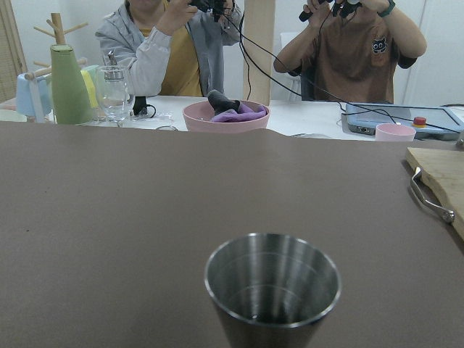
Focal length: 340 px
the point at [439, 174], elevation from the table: 17 mm.
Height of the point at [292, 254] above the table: 110 mm.
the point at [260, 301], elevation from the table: 87 mm.
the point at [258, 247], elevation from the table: 111 mm.
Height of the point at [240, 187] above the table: 0 mm.
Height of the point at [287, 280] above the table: 99 mm.
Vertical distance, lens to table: 200 mm.
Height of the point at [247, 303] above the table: 86 mm.
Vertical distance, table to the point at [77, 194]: 0 mm.
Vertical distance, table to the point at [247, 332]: 111 mm.
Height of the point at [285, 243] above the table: 113 mm.
